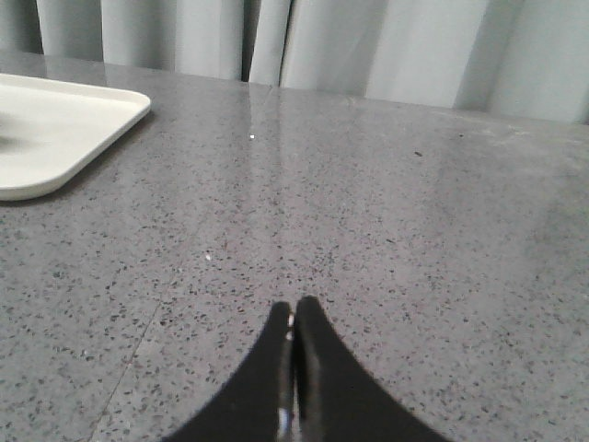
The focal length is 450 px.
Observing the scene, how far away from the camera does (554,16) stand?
22.07 inches

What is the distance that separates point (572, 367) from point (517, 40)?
1.642ft

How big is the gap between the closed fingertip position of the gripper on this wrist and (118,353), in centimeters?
11.0

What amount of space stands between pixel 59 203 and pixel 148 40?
0.405 meters

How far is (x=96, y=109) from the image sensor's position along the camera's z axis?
440 millimetres

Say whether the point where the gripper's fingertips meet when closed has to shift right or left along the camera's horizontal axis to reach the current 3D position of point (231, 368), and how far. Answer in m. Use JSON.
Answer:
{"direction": "left", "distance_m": 0.028}

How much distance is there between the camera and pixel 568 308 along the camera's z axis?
0.252 meters

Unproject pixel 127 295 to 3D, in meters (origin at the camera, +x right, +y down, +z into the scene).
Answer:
(-0.080, 0.041, 0.222)

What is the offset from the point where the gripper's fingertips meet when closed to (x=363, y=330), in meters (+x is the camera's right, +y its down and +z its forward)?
(0.032, 0.026, 0.103)

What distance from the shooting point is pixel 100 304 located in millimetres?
215

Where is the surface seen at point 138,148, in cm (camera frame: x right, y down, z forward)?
(-12.7, -5.1, 37.7)

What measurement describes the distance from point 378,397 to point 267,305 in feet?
0.521

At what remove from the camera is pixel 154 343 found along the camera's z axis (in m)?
0.198

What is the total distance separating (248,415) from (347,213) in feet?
0.851

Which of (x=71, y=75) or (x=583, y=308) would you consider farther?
(x=71, y=75)

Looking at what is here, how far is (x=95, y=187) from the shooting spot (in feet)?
1.021

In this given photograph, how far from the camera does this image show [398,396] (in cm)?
18.8

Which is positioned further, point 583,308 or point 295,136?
point 295,136

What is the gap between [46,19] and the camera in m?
0.603

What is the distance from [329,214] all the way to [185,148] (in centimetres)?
14.9

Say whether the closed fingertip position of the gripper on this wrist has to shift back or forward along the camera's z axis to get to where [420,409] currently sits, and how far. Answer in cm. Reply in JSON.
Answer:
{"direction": "forward", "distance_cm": 6.7}

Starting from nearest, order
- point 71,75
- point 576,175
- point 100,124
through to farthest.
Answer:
point 100,124
point 576,175
point 71,75

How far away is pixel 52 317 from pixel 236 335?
0.082 m

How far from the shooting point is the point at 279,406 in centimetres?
6.9

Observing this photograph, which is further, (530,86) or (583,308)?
(530,86)

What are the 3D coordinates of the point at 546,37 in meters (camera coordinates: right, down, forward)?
(0.320, -0.217, 0.575)

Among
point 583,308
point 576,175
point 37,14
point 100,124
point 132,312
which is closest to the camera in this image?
point 132,312
